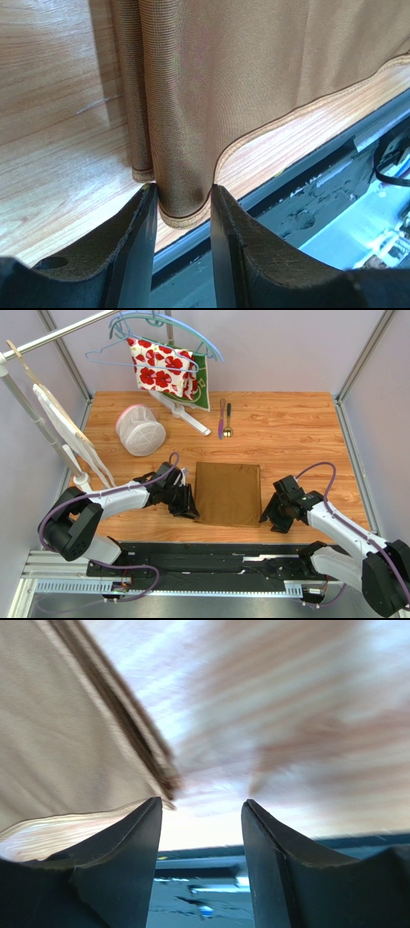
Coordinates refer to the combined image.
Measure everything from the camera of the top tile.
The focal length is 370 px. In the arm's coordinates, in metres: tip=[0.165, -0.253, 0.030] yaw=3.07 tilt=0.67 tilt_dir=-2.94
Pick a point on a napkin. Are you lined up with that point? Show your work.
Napkin: at (268, 32)
Going straight down, the gripper lands at: (179, 189)
Gap right in the image: about 0.065 m
Gap up in the image: about 0.044 m
Image right, in the arm's axes = (cos(yaw), sin(yaw)) = (cos(3.07), sin(3.07)) = (-0.997, 0.072)
Image up, in the arm's axes = (-sin(yaw), cos(yaw)) = (-0.072, -0.997)
Move = gap right * image right + gap up * image up = 0.065 * (-0.997, 0.072) + 0.044 * (-0.072, -0.997) = (-0.068, -0.039) m
Target = tip + move = (0.165, -0.253) + (-0.068, -0.039) = (0.097, -0.292) m
Length of the move = sqrt((-0.068)^2 + (-0.039)^2) = 0.078 m
Lined up (within 0.02 m)? 0.078 >= 0.02, so no
